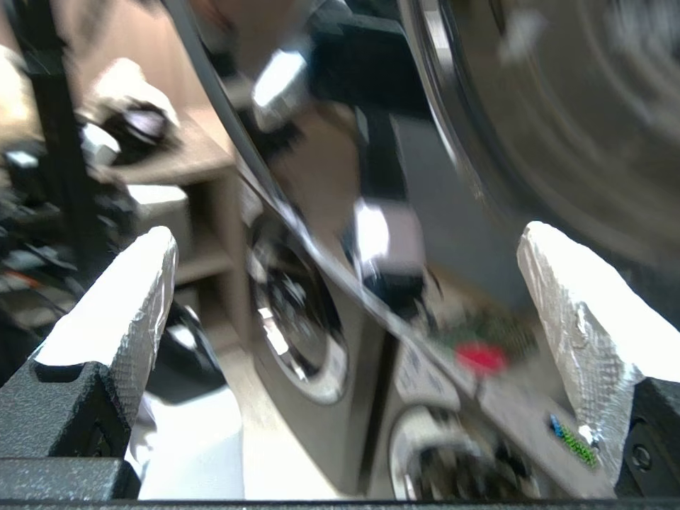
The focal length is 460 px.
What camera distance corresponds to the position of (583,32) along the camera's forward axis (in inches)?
18.28

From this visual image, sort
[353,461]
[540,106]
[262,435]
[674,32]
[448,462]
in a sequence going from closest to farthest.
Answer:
1. [674,32]
2. [540,106]
3. [448,462]
4. [353,461]
5. [262,435]

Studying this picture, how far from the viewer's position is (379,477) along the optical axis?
1186 millimetres

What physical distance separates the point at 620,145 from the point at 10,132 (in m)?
1.41

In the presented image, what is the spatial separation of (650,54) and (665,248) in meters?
0.18

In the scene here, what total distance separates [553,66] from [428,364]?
0.50 m

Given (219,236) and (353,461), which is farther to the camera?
(219,236)

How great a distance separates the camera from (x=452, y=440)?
84.6 cm

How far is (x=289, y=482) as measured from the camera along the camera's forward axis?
1491mm

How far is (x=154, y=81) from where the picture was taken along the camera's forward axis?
5.352 ft

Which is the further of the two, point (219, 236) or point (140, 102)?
point (219, 236)

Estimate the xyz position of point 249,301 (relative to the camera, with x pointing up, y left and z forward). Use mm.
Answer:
(-170, 333, 1694)

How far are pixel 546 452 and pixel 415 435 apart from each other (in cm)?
34.4

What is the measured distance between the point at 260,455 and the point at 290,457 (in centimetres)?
10.2

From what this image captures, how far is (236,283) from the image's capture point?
1.76 m

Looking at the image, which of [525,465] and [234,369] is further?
[234,369]

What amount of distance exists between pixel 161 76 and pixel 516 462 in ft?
5.30

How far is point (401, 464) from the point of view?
40.53 inches

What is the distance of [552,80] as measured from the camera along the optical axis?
49.5cm

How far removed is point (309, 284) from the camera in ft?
3.86

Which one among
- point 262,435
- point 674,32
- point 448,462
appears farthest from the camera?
point 262,435

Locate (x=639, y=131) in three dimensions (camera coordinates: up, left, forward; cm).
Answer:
(11.5, -27.9, 44.7)

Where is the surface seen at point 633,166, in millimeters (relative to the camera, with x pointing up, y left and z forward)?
(83, -277, 453)
